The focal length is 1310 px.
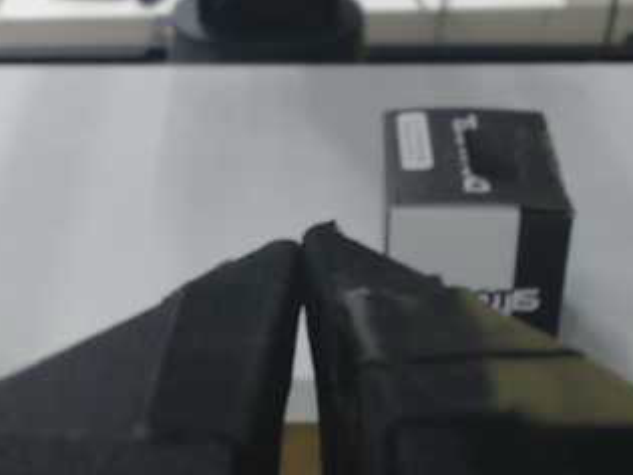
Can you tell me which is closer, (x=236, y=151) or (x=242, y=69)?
(x=236, y=151)

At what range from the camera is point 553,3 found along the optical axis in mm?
1187

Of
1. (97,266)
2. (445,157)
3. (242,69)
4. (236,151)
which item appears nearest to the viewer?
(445,157)

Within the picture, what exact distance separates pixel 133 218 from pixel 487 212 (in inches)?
5.68

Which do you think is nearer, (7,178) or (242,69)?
(7,178)

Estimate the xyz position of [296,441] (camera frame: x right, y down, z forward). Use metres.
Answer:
(-0.006, 0.063, 0.403)

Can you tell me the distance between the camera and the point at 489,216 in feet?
1.112

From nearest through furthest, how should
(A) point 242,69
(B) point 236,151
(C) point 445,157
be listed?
(C) point 445,157
(B) point 236,151
(A) point 242,69

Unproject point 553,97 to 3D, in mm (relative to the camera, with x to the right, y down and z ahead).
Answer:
(95, -56, 526)

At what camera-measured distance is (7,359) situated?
0.369m

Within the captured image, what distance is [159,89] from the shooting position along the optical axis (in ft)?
1.725

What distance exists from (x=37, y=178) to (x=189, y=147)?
0.188 feet

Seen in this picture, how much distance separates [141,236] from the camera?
42.7cm

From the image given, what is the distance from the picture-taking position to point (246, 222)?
436 mm

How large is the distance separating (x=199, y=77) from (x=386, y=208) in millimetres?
209

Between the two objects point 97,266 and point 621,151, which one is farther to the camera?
point 621,151

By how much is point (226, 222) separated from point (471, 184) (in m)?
0.114

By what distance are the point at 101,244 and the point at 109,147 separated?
68 millimetres

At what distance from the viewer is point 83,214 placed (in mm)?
439

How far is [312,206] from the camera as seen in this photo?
445 mm

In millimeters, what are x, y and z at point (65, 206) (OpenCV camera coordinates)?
(-86, -11, 442)

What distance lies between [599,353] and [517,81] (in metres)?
0.188

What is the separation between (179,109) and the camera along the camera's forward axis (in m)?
0.509
